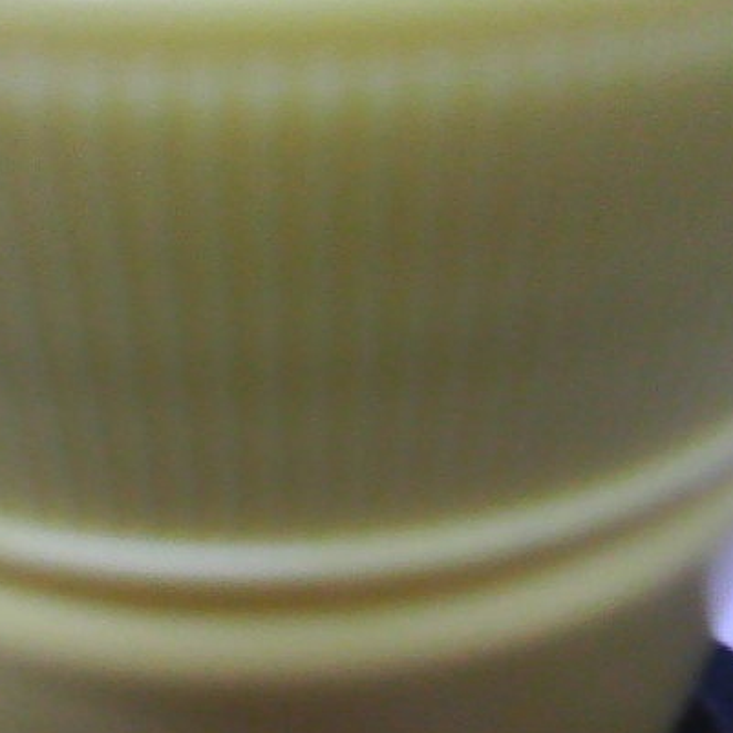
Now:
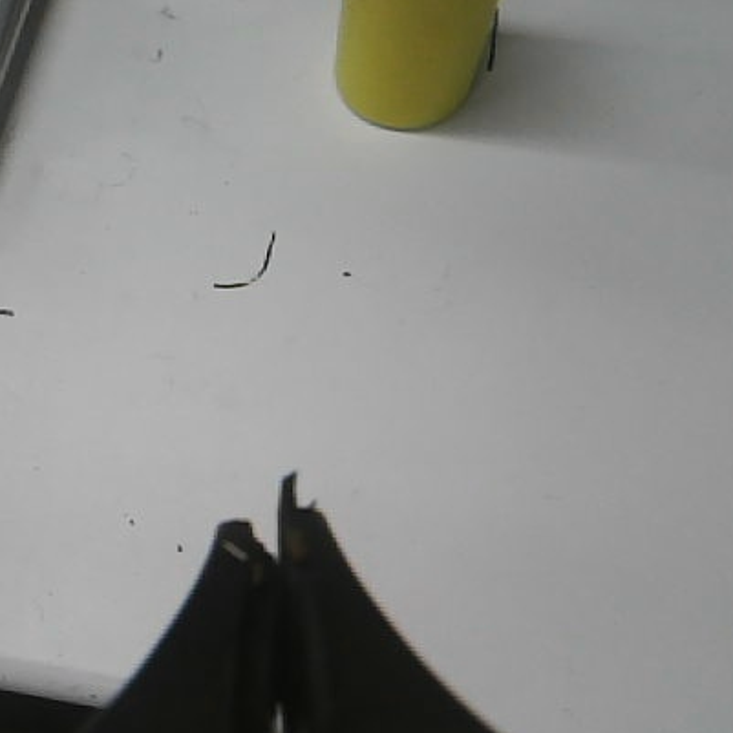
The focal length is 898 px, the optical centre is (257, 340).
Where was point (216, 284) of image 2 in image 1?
out of view
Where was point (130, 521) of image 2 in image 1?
out of view
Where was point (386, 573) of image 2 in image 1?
out of view
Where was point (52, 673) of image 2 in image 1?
out of view
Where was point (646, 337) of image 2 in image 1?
out of view
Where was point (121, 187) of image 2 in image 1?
out of view
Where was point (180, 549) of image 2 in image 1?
out of view
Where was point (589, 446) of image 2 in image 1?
out of view
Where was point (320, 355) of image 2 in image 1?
out of view
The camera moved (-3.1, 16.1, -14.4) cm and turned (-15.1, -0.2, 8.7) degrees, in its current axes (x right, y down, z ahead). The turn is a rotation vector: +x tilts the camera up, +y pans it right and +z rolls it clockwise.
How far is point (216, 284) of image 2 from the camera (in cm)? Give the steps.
Same point in image 1: out of view, so can't triangulate
Estimated depth: about 38.1 cm
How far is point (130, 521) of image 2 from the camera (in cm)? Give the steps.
Same point in image 1: out of view, so can't triangulate
Estimated depth: about 34.3 cm
